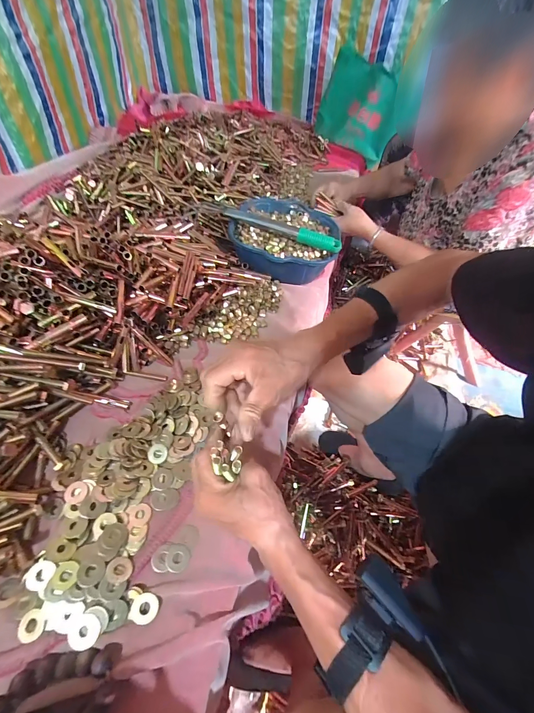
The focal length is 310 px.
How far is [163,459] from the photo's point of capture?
394 mm

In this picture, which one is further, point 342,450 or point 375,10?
point 375,10

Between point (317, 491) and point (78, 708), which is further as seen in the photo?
point (317, 491)

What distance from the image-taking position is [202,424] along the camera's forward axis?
0.431 meters

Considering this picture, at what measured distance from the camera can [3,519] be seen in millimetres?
323

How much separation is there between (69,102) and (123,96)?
0.258 metres

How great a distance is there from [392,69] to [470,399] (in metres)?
1.227

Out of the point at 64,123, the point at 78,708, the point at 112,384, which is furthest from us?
the point at 64,123

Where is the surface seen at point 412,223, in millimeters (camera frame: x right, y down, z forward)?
(406, -370, 855)

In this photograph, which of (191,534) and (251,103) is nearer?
(191,534)

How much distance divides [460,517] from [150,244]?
25.53 inches

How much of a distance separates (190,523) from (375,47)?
158.9 cm

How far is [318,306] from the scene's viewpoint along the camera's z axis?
0.634m

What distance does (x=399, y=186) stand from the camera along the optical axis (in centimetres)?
94.3

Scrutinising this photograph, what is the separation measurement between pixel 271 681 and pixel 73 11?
1745mm

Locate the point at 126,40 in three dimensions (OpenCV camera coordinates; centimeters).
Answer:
(-51.3, -114.8, 111.9)

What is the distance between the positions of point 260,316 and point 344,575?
528 millimetres

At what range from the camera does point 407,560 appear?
62.3 centimetres

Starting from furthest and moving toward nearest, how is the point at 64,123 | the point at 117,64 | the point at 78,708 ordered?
1. the point at 117,64
2. the point at 64,123
3. the point at 78,708

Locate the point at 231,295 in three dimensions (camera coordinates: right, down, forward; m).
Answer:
(-0.065, -0.113, 0.573)

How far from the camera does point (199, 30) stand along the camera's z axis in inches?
41.67

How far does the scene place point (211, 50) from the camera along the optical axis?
110.3 cm

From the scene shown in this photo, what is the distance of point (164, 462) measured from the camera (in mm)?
393
